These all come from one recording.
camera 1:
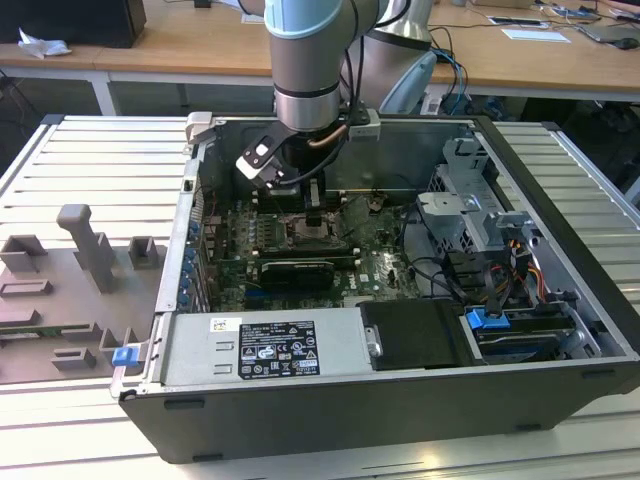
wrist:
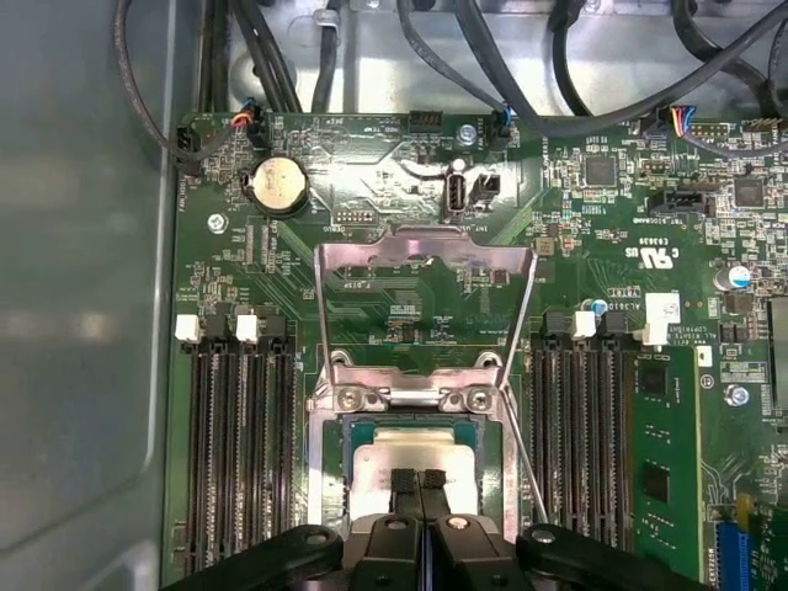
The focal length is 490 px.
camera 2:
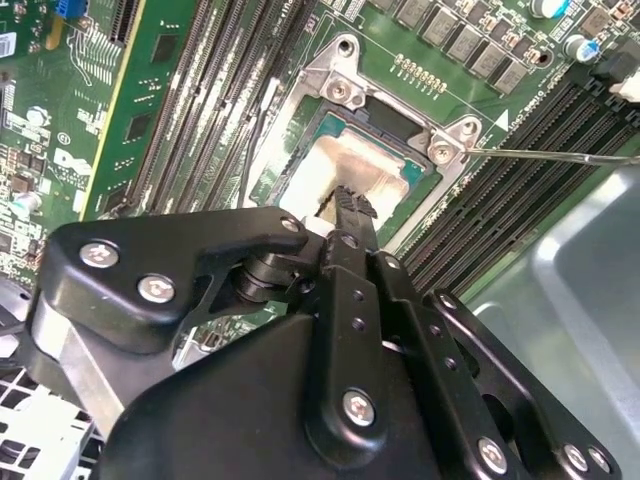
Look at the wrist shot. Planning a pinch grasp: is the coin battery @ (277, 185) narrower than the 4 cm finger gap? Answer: Yes
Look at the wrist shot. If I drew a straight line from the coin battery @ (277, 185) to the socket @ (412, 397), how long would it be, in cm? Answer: Approx. 9.1 cm
